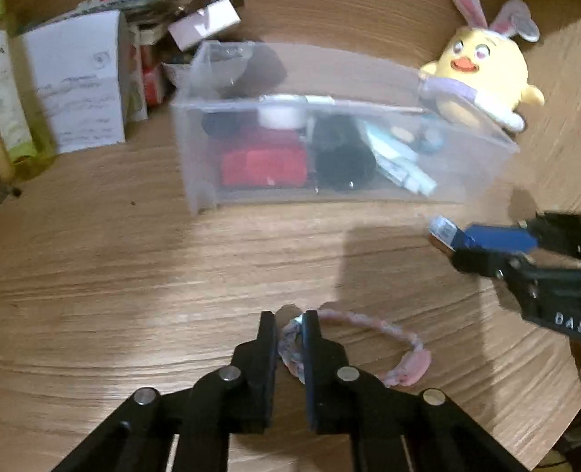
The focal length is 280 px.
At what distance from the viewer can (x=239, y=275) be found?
0.149 m

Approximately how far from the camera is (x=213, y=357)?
0.118 m

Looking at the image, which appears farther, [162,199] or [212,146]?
[162,199]

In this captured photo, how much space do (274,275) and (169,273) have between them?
60mm

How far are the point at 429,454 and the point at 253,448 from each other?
0.078 meters

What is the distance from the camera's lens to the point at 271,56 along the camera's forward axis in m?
0.231

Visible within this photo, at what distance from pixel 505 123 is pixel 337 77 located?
0.748 ft

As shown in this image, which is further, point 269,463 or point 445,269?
point 445,269

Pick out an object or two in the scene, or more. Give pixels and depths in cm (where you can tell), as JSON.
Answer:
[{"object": "pink braided hair band", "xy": [400, 349]}, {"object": "bin", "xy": [201, 184], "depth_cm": 15.7}]

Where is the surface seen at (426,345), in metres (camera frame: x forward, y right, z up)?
(0.132, 0.076, -0.060)

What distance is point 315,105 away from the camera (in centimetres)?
12.8

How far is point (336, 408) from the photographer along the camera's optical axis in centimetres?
6.5

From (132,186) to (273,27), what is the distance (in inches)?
11.11

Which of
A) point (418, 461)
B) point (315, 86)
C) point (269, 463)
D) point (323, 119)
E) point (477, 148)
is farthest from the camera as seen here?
point (315, 86)

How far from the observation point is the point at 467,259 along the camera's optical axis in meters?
0.158

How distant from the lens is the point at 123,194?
0.178 meters

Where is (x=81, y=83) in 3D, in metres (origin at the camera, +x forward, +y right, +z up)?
(0.165, -0.182, 0.138)

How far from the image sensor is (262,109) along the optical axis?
4.90 inches
